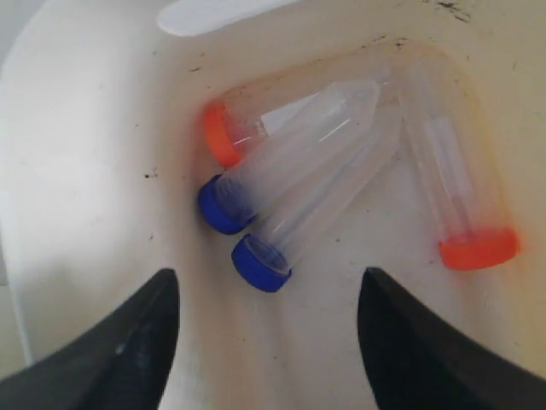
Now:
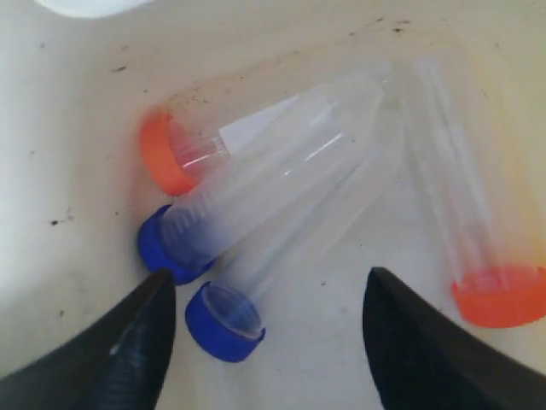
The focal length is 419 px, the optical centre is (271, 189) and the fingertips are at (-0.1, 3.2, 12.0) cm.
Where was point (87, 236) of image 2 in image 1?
[166, 189]
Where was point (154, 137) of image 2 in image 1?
[213, 122]
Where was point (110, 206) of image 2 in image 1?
[180, 171]
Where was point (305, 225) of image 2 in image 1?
[324, 193]
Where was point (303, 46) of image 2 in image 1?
[326, 55]
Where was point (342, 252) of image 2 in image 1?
[352, 216]
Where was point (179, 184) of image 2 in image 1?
[230, 157]
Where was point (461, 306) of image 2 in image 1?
[443, 258]
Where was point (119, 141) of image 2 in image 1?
[188, 123]
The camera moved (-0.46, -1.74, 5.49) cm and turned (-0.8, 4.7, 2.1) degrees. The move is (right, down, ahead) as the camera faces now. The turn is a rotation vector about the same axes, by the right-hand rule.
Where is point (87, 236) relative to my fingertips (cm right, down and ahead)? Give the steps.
Same point in image 1: (166, 189)
Lens distortion: small
Without the rotation = (166, 189) rotated by (0.8, -4.7, -2.1) degrees = (129, 188)
Parallax in y = 188 - 236 = -48 px
Pixels from centre = 188 - 189 = -1 px
Depth = (focal length × move down - pixels from centre × move ahead) / parallax = (419 × (-1.74) - (-1) × 5.49) / (-48) = (-729.06 - (-5.49)) / (-48) = -723.57 / (-48) = 15.1 cm
Right of the camera = (x - centre x) × depth / focal length = (87 - 271) × 15.1 / 419 = -6.6 cm
Down from the camera = (y - centre y) × depth / focal length = (236 - 189) × 15.1 / 419 = 1.7 cm
From the fingertips = (right, down, depth) - fingertips = (-6.6, 1.7, 15.1) - (-0.1, 3.2, 12.0) = (-6.5, -1.5, 3.1) cm
Between the fingers? no
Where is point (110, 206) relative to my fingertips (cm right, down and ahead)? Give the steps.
Same point in image 1: (180, 171)
Lens distortion: small
Without the rotation = (180, 171) rotated by (0.8, -4.7, -2.1) degrees = (142, 169)
Parallax in y = 169 - 206 = -37 px
Pixels from centre = 169 - 189 = -20 px
Depth = (focal length × move down - pixels from centre × move ahead) / parallax = (419 × (-1.74) - (-20) × 5.49) / (-37) = (-729.06 - (-109.8)) / (-37) = -619.26 / (-37) = 16.7 cm
Right of the camera = (x - centre x) × depth / focal length = (110 - 271) × 16.7 / 419 = -6.4 cm
Down from the camera = (y - centre y) × depth / focal length = (206 - 189) × 16.7 / 419 = 0.7 cm
From the fingertips = (right, down, depth) - fingertips = (-6.4, 0.7, 16.7) - (-0.1, 3.2, 12.0) = (-6.3, -2.5, 4.7) cm
Between the fingers? no
